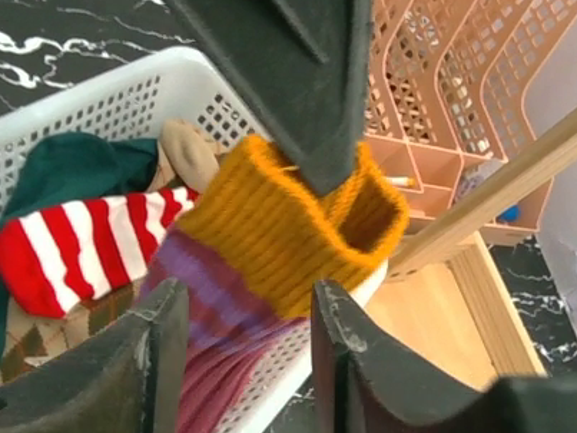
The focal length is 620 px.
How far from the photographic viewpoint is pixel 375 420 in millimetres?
67

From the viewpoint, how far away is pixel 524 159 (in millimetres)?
475

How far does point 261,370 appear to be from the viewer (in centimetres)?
45.1

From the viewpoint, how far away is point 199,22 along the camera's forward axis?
162mm

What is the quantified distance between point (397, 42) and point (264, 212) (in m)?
0.690

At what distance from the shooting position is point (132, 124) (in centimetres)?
53.0

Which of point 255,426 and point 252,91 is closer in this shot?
point 252,91

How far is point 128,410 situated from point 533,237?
0.843 m

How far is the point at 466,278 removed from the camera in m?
0.703

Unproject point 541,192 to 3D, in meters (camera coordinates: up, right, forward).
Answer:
(0.030, 0.318, 0.785)

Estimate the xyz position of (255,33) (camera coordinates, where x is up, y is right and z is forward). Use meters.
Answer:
(0.049, -0.009, 0.166)

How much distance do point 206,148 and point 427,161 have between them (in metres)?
0.287

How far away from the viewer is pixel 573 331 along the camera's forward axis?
0.796 meters

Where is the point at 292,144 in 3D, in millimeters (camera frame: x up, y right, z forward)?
(20, 1, 169)

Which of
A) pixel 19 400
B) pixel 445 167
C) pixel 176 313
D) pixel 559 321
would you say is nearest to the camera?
pixel 19 400

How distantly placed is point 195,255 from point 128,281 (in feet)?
0.971

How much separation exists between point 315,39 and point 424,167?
54.8 centimetres

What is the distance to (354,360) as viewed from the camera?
0.090 m

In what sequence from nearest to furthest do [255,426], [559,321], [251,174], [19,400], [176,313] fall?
[19,400], [176,313], [251,174], [255,426], [559,321]

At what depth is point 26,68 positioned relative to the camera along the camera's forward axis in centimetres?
56.7

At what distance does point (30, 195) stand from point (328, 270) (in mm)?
343

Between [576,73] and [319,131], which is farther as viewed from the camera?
[576,73]

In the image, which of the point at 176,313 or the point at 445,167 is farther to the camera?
the point at 445,167
